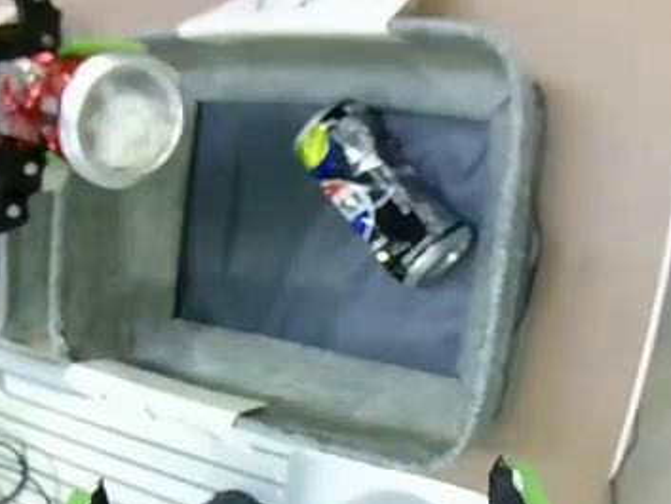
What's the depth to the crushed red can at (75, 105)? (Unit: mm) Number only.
224
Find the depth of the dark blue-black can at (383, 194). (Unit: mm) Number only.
400
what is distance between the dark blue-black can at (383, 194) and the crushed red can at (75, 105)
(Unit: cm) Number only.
21.2
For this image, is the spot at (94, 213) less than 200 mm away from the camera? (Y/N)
N
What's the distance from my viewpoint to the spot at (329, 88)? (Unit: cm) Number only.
44.7
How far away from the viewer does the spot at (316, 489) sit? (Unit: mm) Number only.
624
